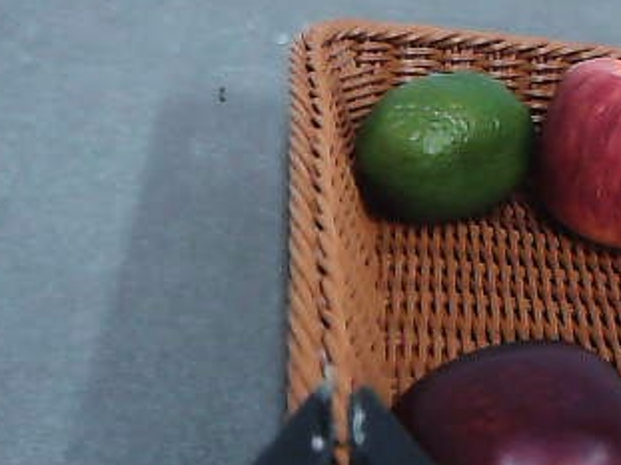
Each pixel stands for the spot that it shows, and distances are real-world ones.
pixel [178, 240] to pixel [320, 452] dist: 258 millimetres
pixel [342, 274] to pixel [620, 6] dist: 498 millimetres
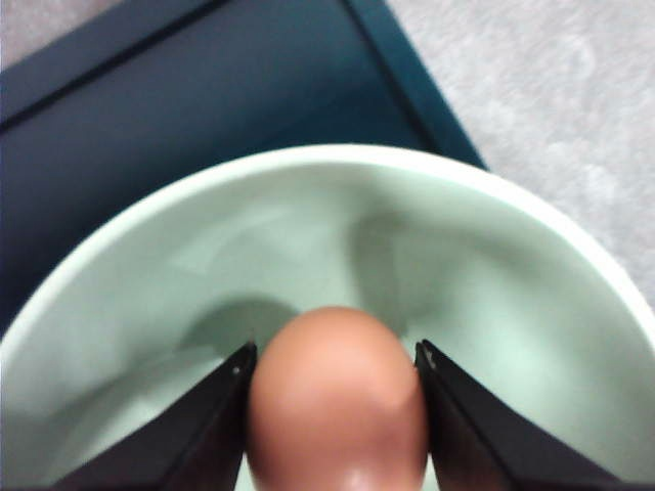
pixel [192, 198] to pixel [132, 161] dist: 66 millimetres
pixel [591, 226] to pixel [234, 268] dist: 113 millimetres
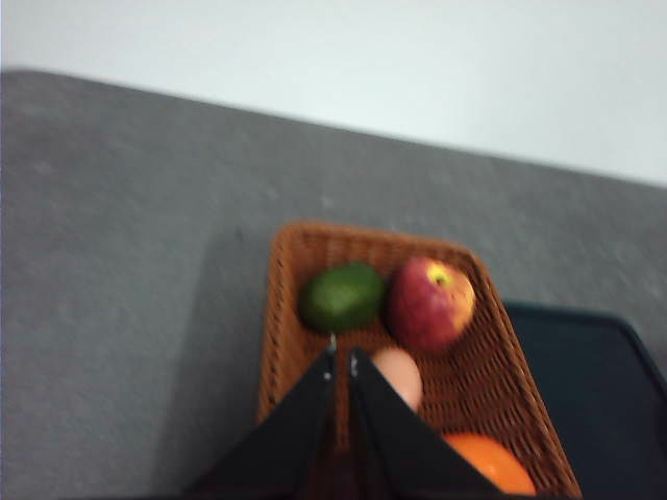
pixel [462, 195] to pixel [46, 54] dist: 587 millimetres
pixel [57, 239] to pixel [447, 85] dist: 535 millimetres
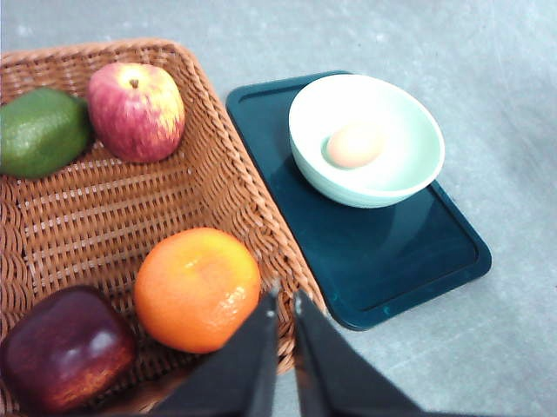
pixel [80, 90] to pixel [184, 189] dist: 127 millimetres
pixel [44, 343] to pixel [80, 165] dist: 171 millimetres
